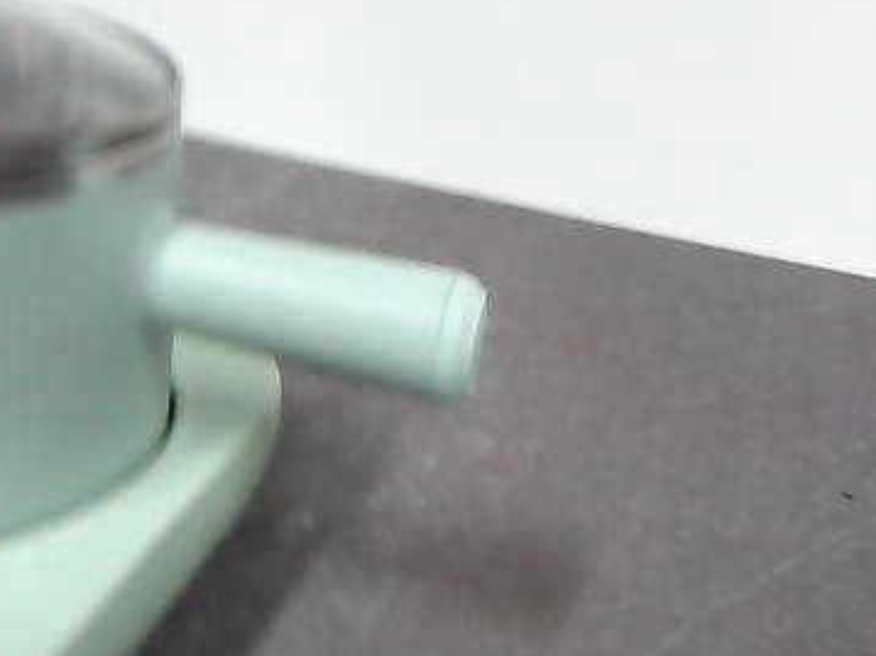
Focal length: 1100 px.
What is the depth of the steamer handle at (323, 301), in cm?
26.2
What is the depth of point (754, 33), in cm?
64.7
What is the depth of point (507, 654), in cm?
33.4
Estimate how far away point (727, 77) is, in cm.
66.1
